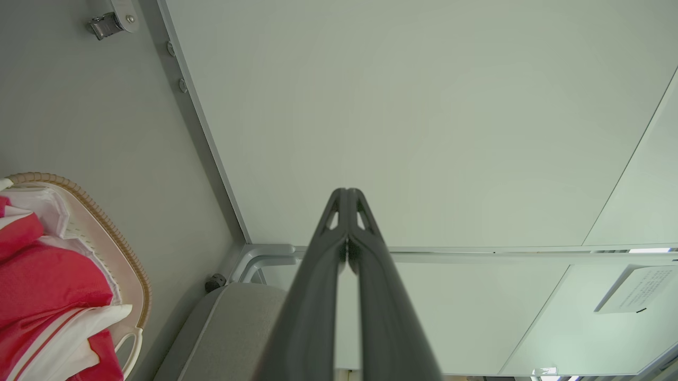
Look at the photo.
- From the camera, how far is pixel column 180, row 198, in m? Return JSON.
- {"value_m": 0.692}
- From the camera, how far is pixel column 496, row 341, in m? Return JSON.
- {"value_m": 1.191}
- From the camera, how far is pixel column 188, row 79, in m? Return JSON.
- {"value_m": 0.628}
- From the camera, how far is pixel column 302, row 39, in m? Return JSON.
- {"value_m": 0.564}
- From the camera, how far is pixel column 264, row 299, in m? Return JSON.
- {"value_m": 0.683}
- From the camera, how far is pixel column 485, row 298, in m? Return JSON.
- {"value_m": 1.004}
